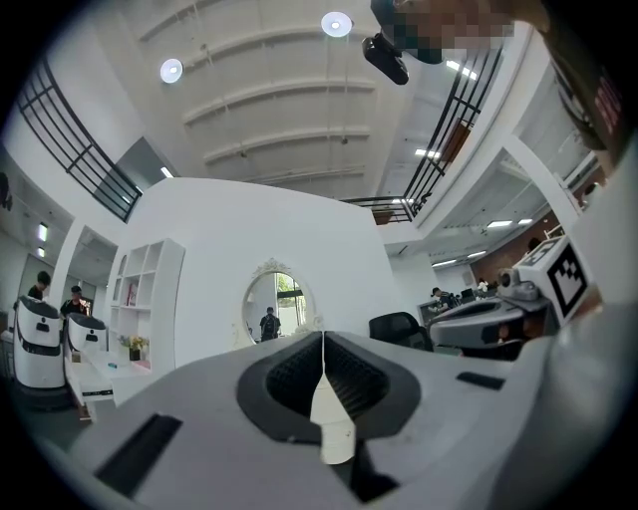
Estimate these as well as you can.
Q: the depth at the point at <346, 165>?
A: 4543 mm.
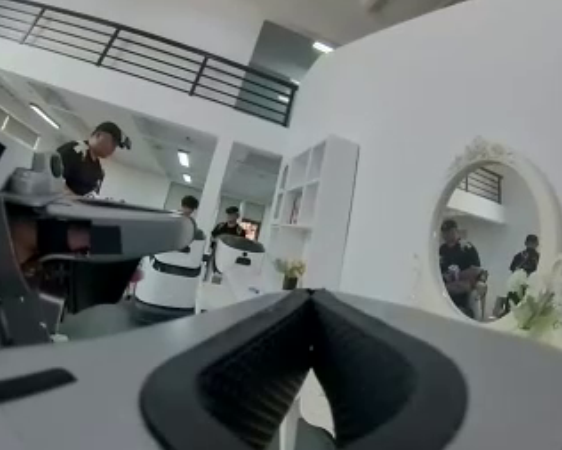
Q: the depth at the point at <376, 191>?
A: 1519 mm.
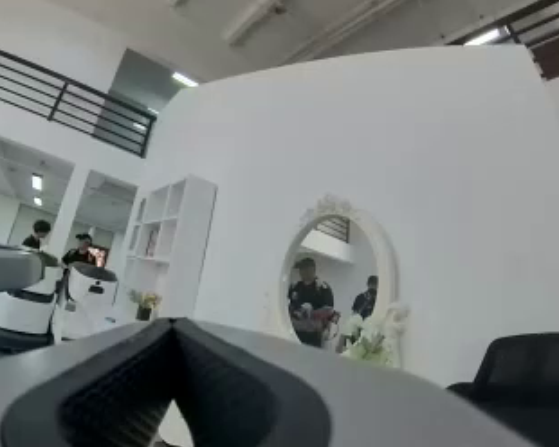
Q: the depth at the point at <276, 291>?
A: 1340 mm.
